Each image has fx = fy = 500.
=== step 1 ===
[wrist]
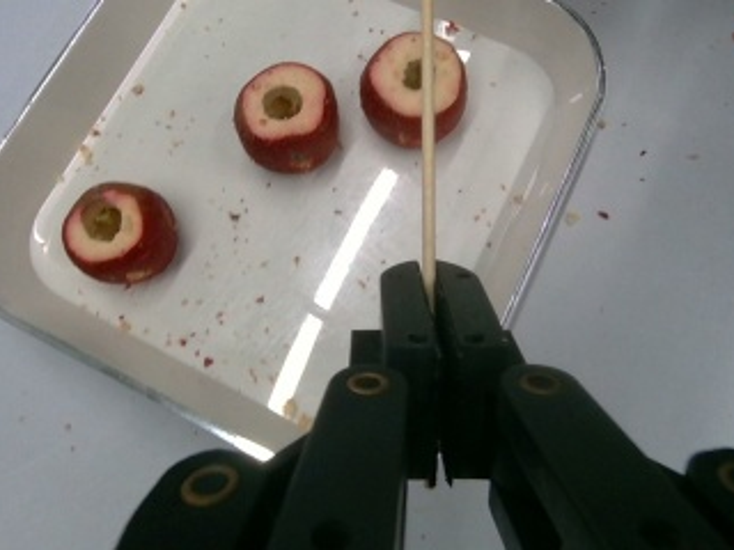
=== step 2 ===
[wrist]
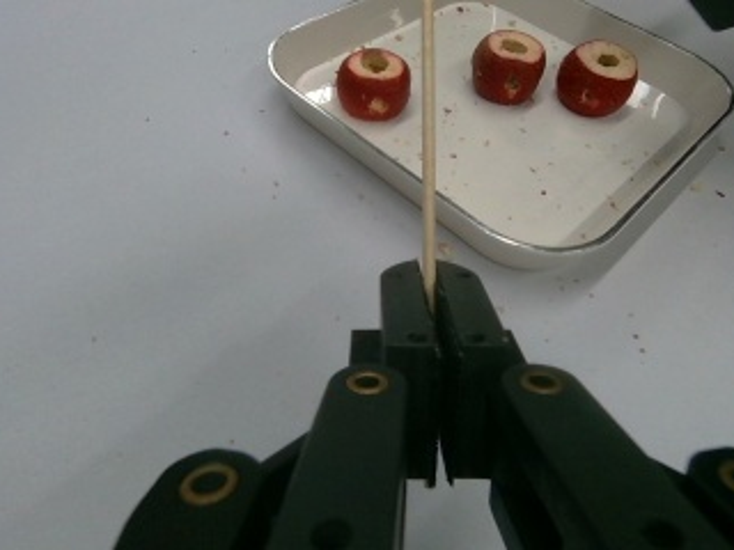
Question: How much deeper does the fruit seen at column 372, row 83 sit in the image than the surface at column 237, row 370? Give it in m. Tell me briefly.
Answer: Roughly 0.047 m.

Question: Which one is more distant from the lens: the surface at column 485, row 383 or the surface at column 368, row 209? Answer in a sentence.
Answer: The surface at column 368, row 209 sits farther back.

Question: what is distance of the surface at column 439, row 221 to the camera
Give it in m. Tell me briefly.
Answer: 0.167 m, roughly.

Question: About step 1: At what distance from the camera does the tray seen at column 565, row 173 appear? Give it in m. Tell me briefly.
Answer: 0.132 m or so.

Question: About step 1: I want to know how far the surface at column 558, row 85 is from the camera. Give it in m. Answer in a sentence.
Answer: It's 0.152 m away.

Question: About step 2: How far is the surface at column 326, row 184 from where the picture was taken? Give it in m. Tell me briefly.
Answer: Depth: 0.180 m.

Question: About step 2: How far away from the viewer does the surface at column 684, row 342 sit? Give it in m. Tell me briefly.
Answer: Approximately 0.150 m.

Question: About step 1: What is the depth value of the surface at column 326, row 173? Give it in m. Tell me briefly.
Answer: Somewhere near 0.152 m.

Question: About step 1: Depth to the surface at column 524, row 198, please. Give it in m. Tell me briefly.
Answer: Around 0.147 m.

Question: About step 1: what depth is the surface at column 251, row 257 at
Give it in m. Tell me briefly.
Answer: Roughly 0.148 m from the viewpoint.

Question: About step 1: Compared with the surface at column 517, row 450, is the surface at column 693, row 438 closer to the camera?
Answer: No.

